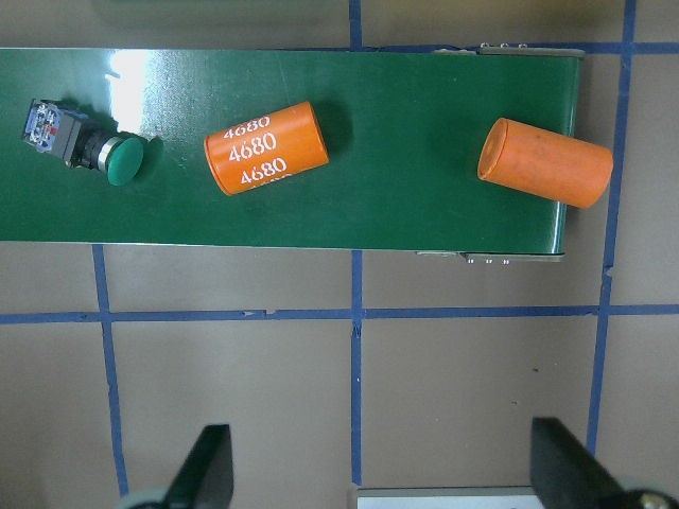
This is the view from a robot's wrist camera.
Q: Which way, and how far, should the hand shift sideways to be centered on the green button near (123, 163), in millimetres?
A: Left 176 millimetres.
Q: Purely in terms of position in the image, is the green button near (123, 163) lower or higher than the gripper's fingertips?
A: Higher.
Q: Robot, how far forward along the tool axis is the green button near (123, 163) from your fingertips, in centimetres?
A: 22.1 centimetres.
